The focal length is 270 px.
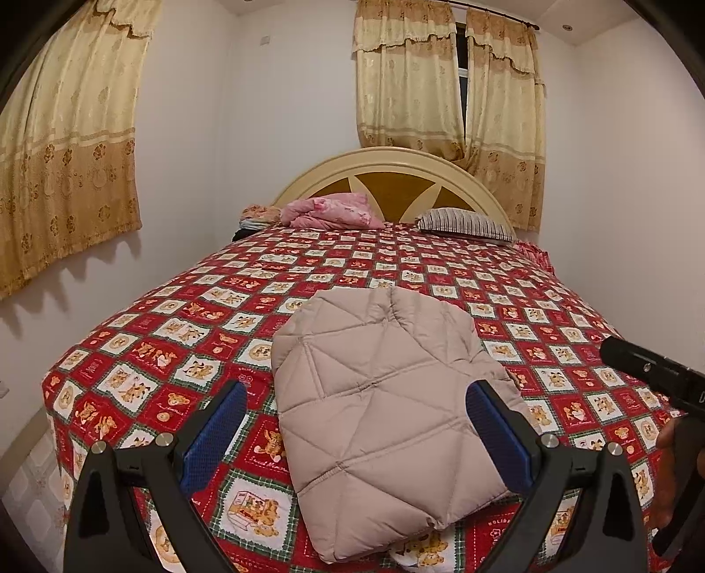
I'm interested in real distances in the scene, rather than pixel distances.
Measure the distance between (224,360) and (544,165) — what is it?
230.7 centimetres

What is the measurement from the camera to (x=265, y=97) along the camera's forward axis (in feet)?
5.215

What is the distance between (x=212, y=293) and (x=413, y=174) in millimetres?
1604

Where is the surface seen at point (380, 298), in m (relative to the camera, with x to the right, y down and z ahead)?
(0.033, -0.006, 0.354)

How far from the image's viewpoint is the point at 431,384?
255mm

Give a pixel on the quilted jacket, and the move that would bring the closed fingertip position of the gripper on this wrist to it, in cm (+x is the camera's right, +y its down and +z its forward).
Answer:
(387, 396), offset (3.2, 5.3, 11.5)

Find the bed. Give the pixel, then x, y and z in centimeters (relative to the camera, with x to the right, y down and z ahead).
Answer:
(145, 335), at (-43.2, 6.6, 43.7)

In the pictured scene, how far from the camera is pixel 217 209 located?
1.987 meters

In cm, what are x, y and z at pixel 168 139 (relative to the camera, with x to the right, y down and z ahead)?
(-120.6, -105.4, 120.9)

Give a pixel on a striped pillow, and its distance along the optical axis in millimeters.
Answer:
(466, 224), 1517 millimeters

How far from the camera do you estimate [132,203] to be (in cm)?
101.5

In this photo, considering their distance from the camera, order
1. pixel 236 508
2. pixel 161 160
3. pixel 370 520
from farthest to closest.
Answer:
pixel 161 160
pixel 236 508
pixel 370 520

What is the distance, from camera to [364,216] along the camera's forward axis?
1.504 meters

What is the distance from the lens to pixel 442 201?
1792 mm

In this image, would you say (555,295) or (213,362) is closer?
(213,362)

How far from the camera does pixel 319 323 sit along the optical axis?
32.1cm

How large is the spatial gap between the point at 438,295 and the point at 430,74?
1.793m

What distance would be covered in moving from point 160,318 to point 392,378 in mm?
541

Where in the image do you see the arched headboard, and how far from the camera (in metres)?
(387,177), 1.765 metres

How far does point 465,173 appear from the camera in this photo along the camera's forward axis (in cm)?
168.0

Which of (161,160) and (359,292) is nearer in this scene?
(359,292)
